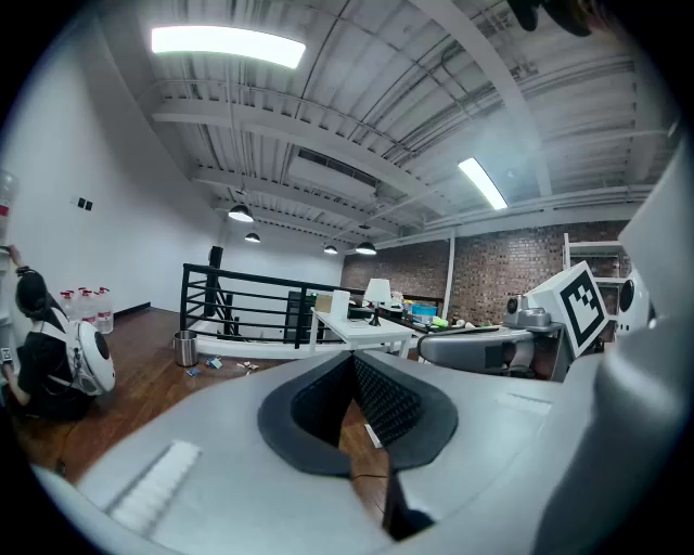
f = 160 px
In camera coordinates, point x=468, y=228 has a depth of 289cm.
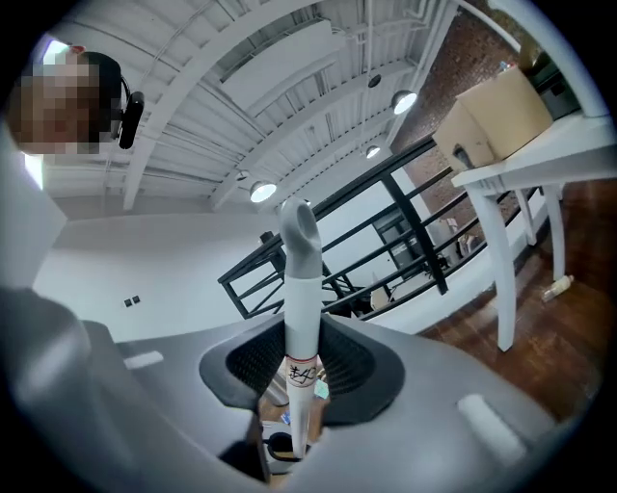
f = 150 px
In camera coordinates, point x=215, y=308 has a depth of 206cm.
